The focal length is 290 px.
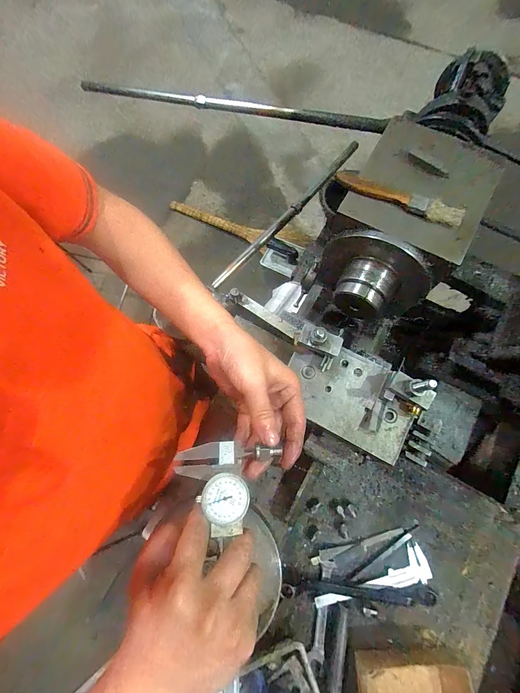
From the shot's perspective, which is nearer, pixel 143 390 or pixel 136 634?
pixel 136 634

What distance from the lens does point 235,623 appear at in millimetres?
179

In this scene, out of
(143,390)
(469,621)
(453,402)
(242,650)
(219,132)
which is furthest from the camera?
(219,132)

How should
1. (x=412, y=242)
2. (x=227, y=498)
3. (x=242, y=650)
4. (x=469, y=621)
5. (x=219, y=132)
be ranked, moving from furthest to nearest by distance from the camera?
(x=219, y=132), (x=469, y=621), (x=412, y=242), (x=227, y=498), (x=242, y=650)

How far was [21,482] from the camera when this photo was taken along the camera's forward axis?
18.0 cm

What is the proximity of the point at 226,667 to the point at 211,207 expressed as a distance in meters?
1.761

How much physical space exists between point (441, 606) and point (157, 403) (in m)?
0.584

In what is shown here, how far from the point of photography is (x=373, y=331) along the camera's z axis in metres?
0.504

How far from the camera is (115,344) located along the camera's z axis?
0.273 meters

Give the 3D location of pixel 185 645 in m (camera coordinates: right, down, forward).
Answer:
(-0.043, 0.174, 0.172)

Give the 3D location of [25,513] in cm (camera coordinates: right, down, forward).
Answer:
(-14.7, 10.5, 18.5)

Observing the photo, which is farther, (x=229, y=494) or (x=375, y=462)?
(x=375, y=462)

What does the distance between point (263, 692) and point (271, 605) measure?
18.4 cm

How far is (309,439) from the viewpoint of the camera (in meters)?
0.435

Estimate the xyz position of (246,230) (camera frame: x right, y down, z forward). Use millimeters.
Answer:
(-66, -587, 1485)

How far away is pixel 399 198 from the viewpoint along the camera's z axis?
1.135ft

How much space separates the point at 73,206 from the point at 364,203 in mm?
312

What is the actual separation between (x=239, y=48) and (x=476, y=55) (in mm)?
2346

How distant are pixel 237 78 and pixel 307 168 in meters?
1.210

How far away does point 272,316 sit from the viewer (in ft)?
1.487

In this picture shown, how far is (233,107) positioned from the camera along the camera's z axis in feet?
1.790

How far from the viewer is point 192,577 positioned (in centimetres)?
18.3

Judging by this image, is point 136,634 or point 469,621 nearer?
point 136,634
